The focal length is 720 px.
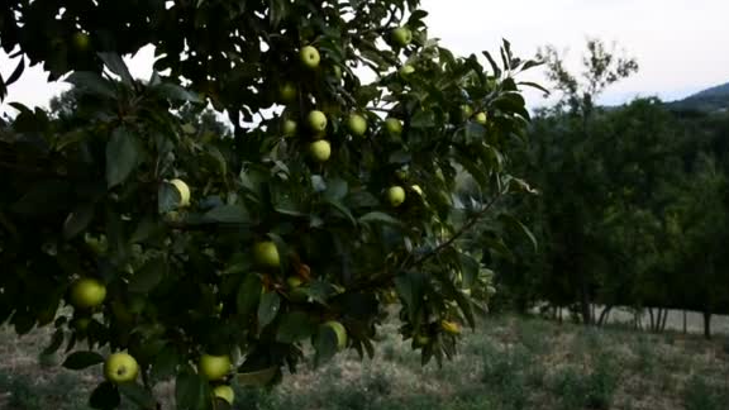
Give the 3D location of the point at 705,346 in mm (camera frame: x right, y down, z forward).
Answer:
(4680, 1936, 9951)

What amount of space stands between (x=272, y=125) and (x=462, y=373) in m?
5.13

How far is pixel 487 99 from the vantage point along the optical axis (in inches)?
75.9

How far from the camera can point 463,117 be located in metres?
1.93

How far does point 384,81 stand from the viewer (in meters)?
2.20

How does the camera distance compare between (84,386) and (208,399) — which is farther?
(84,386)

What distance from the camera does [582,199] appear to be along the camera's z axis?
807 inches

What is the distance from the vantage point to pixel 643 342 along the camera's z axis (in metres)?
8.94

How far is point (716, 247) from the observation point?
17.9 meters

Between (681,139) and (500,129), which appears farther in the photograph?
(681,139)

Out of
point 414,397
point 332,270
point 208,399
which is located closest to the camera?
point 208,399

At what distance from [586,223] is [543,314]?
4.71m

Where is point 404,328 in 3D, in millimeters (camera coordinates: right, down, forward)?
(123, 381, 2232)

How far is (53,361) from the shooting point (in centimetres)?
640

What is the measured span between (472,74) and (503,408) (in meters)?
4.04

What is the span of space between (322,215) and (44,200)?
50cm

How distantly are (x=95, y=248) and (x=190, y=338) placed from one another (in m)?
0.29

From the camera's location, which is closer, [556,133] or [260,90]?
[260,90]

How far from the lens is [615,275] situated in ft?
70.9

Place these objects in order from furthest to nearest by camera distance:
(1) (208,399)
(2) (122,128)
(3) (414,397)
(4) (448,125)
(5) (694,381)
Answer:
(5) (694,381)
(3) (414,397)
(4) (448,125)
(1) (208,399)
(2) (122,128)

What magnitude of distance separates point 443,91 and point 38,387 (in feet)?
16.2

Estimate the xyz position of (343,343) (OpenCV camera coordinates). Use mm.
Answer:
(-42, 278, 1451)

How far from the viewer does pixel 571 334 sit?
9.43 meters
